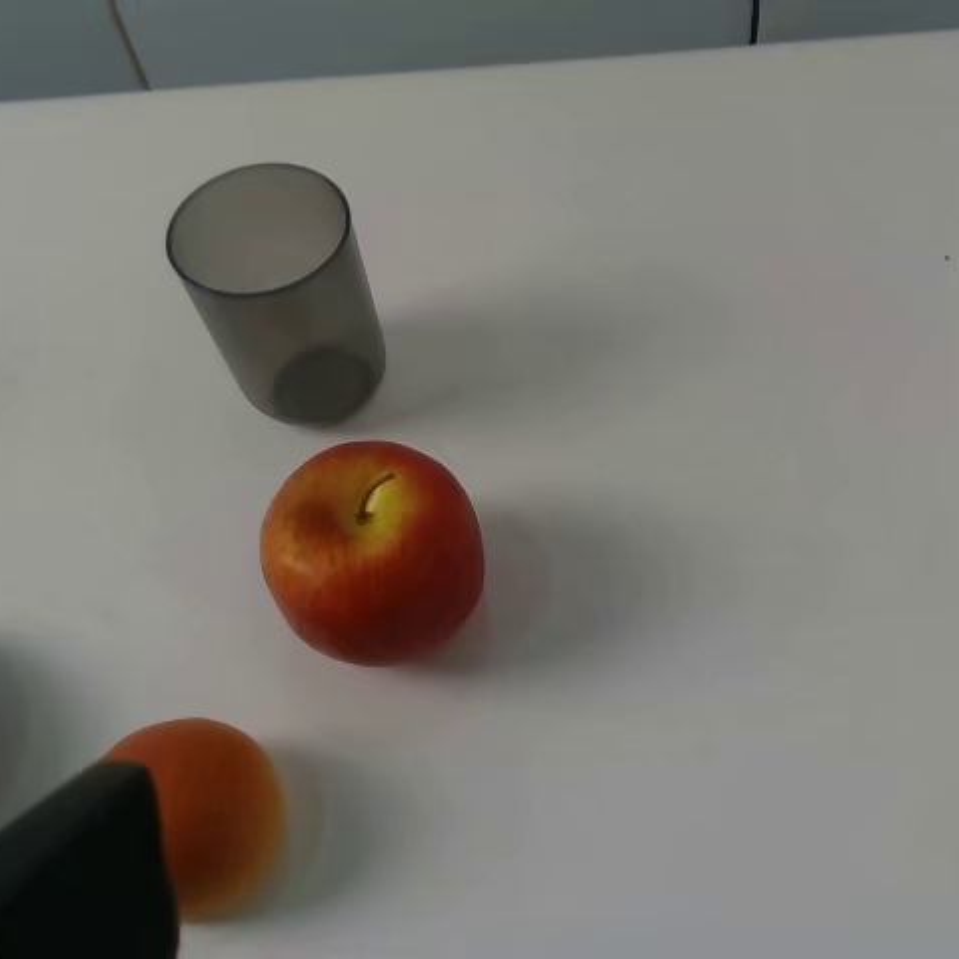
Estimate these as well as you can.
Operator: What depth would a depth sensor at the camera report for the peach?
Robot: 38.9 centimetres
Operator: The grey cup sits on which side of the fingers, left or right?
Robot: left
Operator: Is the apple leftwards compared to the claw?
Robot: yep
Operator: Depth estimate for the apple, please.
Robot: 40.9 centimetres
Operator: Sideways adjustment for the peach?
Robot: 12.7 centimetres left
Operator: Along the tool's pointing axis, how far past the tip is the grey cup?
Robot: 33.3 centimetres
